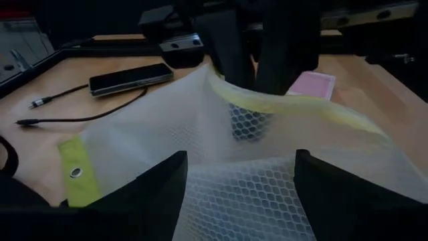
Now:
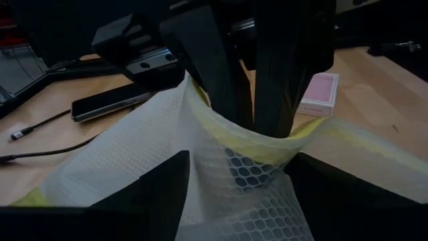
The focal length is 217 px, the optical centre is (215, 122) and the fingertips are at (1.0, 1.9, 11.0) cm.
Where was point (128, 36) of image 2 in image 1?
[168, 20]
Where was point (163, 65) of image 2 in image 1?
[189, 47]
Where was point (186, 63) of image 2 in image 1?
[210, 49]
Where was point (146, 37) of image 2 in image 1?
[179, 24]
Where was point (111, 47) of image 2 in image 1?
[152, 27]
